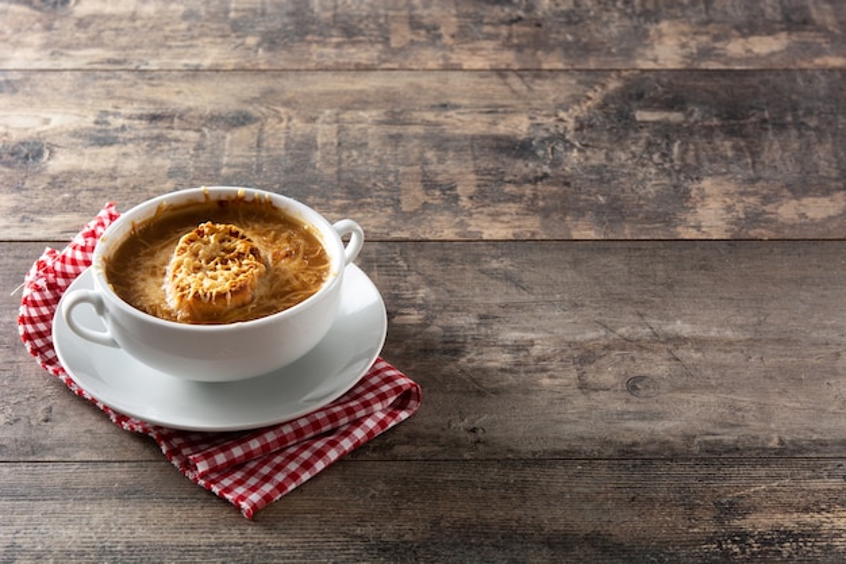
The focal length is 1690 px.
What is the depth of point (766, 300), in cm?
95.4
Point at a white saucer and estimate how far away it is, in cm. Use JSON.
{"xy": [237, 395], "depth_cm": 84.0}
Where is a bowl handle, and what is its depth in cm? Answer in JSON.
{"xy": [97, 307], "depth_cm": 82.7}
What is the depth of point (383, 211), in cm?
102.1
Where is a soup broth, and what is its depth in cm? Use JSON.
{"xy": [246, 249], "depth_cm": 84.2}
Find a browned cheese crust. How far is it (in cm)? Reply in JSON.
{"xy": [212, 272], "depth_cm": 82.6}
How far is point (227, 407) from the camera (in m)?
0.83
